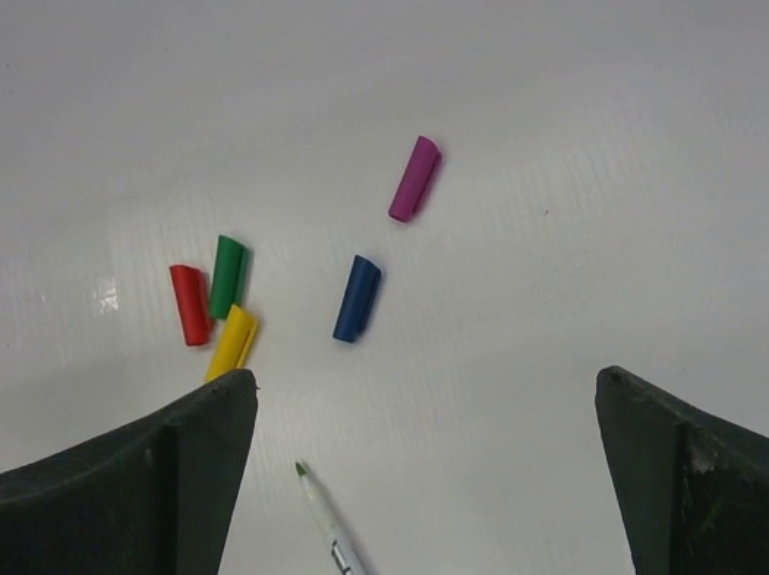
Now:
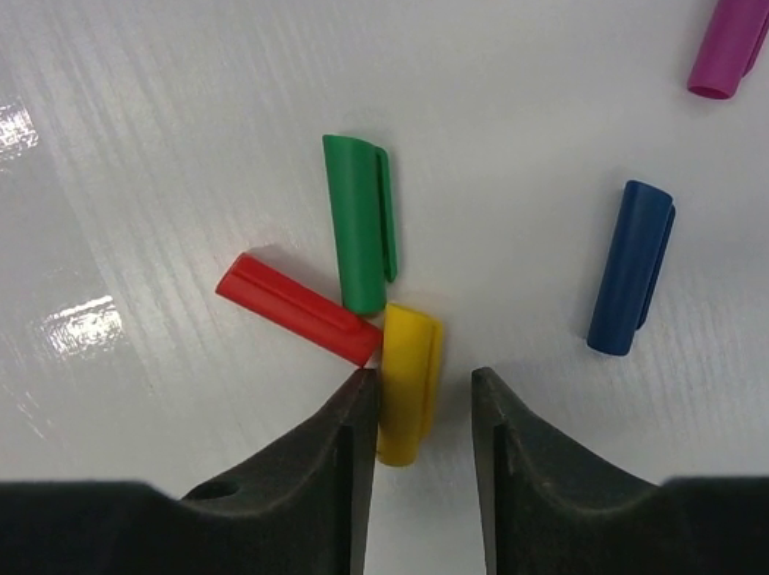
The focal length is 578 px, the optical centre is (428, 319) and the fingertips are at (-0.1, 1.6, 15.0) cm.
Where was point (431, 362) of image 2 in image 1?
[250, 340]
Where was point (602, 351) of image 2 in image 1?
[338, 339]
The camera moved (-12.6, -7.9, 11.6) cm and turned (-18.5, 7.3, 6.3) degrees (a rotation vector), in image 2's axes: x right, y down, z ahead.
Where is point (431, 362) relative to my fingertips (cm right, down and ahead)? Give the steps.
In image 1: (250, 340)
Lens distortion: small
Corrected for the turn = (250, 340) rotated by (18.5, -7.3, -6.3) degrees = (150, 171)
Disparity in x = 150 − 431 = -281 px
Pixels from centre = 150 − 428 = -278 px
Depth = (focal length × move right − pixels from centre × move ahead) / disparity = (578 × (-12.6) − (-278) × 11.6) / (-281) = (-7282.8 − (-3224.8)) / (-281) = -4058 / (-281) = 14.4 cm
Right of the camera = (x − centre x) × depth / focal length = (431 − 428) × 14.4 / 578 = 0.1 cm
Down from the camera = (y − centre y) × depth / focal length = (362 − 319) × 14.4 / 578 = 1.1 cm
Offset = (right, down, depth) − fingertips = (0.1, 1.1, 14.4) − (-0.1, 1.6, 15.0) = (0.2, -0.5, -0.6) cm
Between the fingers? yes
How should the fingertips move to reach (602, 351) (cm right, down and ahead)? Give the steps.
In image 1: (338, 339)
Lens distortion: small
Corrected for the turn = (338, 339) rotated by (18.5, -7.3, -6.3) degrees = (247, 161)
Disparity in x = 247 − 602 = -355 px
Pixels from centre = 247 − 428 = -181 px
Depth = (focal length × move right − pixels from centre × move ahead) / disparity = (578 × (-12.6) − (-181) × 11.6) / (-355) = (-7282.8 − (-2099.6)) / (-355) = -5183.2 / (-355) = 14.6 cm
Right of the camera = (x − centre x) × depth / focal length = (602 − 428) × 14.6 / 578 = 4.4 cm
Down from the camera = (y − centre y) × depth / focal length = (351 − 319) × 14.6 / 578 = 0.8 cm
Offset = (right, down, depth) − fingertips = (4.4, 0.8, 14.6) − (-0.1, 1.6, 15.0) = (4.5, -0.8, -0.4) cm
Between the fingers? maybe
